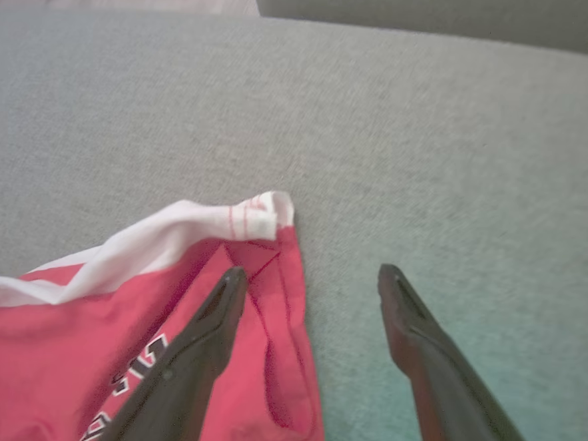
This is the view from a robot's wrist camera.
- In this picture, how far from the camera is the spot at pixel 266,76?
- Its depth is about 21.1 cm.
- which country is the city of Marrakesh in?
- Morocco
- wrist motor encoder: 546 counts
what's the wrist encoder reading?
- 546 counts
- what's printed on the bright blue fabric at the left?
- The fabric at the left is pinkish-red, not blue, and has a small black-and-white print.
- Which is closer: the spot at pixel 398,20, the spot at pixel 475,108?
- The spot at pixel 475,108, by the look of it.
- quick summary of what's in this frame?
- A rumpled pinkish-red piece of fabric with white trim lies on a grey-green surface, with two dark gripper fingers in the foreground.
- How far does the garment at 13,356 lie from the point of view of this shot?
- Close to 17.8 cm.
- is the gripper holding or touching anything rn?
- The fingers are open with nothing gripped; the left one overlaps the fabric in view, but I can't tell if it's touching.
